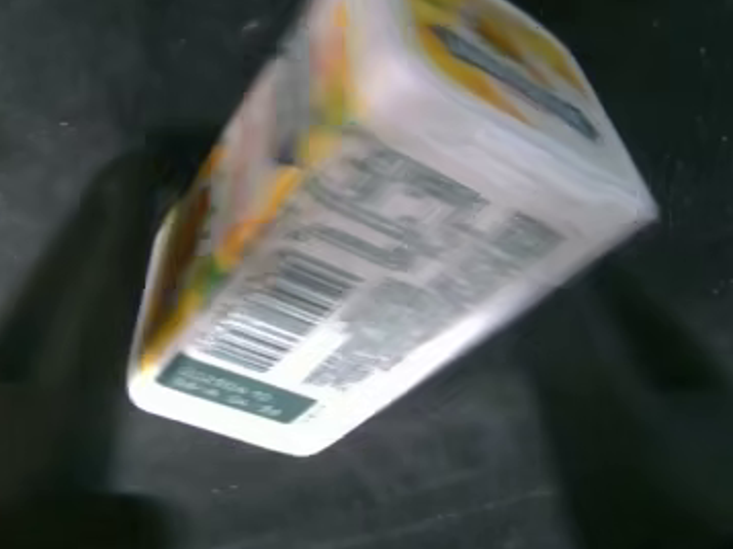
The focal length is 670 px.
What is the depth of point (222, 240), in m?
0.096
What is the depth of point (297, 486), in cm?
21.8
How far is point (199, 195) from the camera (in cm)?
11.8
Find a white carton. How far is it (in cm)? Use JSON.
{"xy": [379, 199], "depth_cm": 8.1}
